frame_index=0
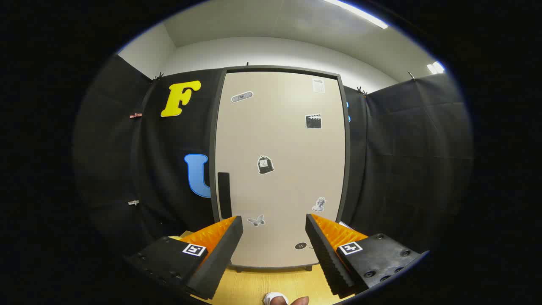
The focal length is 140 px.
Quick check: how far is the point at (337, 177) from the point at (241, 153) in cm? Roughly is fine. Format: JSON {"value_cm": 25}
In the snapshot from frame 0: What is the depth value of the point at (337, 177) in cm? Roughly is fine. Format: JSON {"value_cm": 33}
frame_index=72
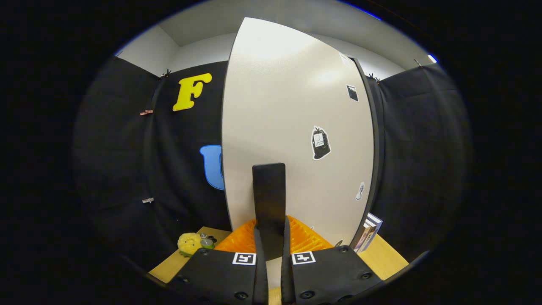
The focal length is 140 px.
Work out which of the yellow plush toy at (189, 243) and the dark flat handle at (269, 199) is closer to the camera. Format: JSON {"value": "dark flat handle"}
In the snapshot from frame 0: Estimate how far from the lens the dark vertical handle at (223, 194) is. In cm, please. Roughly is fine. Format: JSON {"value_cm": 31}
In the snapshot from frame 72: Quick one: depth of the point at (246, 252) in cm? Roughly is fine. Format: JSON {"value_cm": 7}
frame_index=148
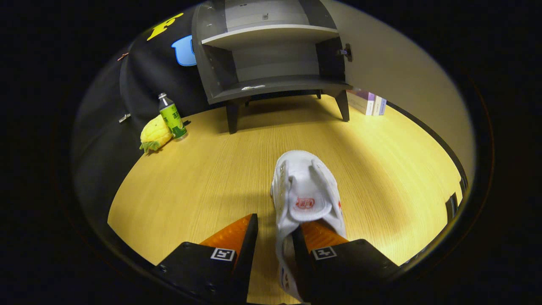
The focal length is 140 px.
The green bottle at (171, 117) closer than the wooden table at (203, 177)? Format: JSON {"value": false}
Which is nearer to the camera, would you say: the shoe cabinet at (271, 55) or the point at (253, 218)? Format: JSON {"value": "point at (253, 218)"}
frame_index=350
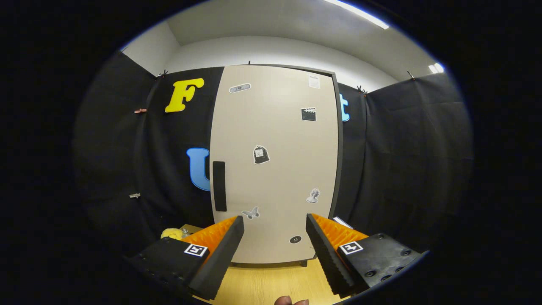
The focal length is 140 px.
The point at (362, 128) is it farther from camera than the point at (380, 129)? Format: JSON {"value": true}
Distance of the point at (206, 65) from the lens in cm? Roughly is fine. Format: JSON {"value_cm": 75}
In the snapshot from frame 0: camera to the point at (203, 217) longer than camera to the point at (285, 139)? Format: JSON {"value": true}
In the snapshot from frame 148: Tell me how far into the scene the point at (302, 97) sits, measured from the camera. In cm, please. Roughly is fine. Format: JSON {"value_cm": 56}
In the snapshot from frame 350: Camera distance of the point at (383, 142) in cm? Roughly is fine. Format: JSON {"value_cm": 82}
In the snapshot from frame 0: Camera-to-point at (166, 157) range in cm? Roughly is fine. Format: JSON {"value_cm": 68}
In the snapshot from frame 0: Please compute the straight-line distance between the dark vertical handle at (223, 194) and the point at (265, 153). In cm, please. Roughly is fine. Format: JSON {"value_cm": 15}
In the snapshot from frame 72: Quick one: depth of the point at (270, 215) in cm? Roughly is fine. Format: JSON {"value_cm": 12}
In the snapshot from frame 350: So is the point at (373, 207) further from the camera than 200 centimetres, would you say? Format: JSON {"value": false}
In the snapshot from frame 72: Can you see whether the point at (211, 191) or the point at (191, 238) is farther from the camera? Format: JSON {"value": "point at (211, 191)"}
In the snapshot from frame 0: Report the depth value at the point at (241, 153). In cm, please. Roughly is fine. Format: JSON {"value_cm": 31}
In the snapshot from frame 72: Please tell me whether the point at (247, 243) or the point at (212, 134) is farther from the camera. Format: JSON {"value": "point at (212, 134)"}
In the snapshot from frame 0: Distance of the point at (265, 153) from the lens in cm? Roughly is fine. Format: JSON {"value_cm": 31}
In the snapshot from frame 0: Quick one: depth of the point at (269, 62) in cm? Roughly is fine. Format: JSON {"value_cm": 86}
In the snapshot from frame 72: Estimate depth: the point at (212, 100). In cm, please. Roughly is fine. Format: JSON {"value_cm": 69}
